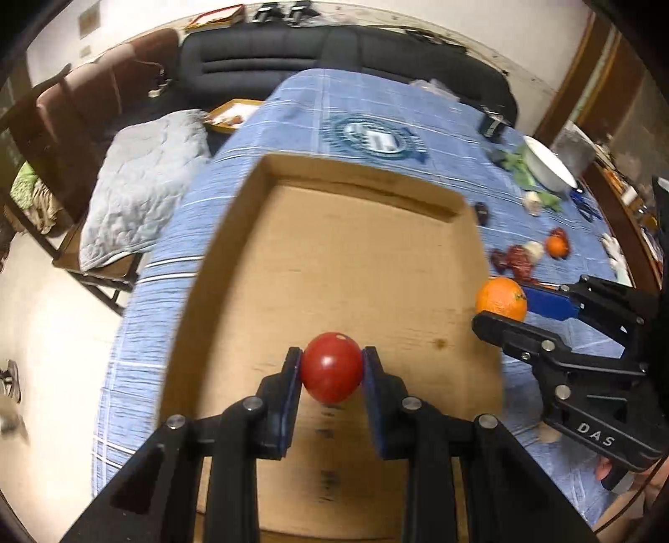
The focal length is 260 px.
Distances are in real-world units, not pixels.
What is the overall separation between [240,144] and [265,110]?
10.7cm

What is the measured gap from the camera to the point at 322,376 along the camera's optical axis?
0.104m

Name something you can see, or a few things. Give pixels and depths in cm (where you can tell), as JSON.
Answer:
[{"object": "shallow cardboard box", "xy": [356, 268], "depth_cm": 20.1}, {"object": "red tomato", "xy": [331, 366], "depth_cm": 10.4}, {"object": "white bowl", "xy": [547, 167]}, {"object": "padded chair", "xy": [141, 200], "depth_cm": 43.7}, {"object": "orange", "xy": [501, 299], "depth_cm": 12.5}]

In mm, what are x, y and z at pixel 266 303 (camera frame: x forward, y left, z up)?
(178, 45, -11)

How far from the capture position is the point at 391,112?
1.193 feet

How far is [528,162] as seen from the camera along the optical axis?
1.161 feet

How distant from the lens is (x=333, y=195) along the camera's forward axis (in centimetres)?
23.9

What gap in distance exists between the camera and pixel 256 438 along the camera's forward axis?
0.226ft

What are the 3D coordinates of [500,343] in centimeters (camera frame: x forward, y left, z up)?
(12.0, -9.6, -3.1)

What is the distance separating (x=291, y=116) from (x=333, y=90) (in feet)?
0.502

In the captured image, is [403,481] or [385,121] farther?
[385,121]

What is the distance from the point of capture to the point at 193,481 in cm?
5.4

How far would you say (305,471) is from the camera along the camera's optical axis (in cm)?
12.9

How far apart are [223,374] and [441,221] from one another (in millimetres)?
244

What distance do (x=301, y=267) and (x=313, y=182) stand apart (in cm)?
9.2

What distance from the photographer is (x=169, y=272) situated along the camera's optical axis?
0.572 ft

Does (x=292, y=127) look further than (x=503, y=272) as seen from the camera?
Yes

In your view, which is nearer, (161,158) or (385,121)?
(385,121)
